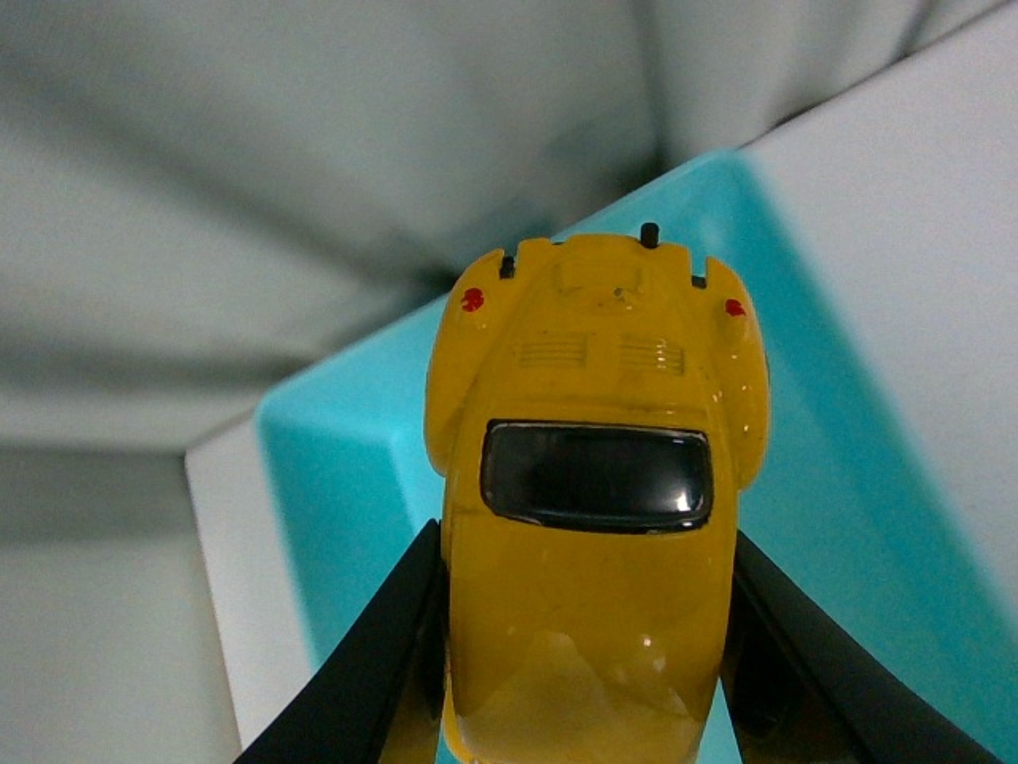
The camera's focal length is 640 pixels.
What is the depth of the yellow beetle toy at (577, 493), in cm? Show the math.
Physical span: about 3.6 cm
Opposite edges: (446, 493), (740, 493)
Span in the image = 740 - 446 = 294 px
Depth = focal length * physical span / span in the image = 640 * 3.6 / 294 = 7.8 cm
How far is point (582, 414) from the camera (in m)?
0.075
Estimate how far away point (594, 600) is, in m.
0.072
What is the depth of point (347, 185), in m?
0.228
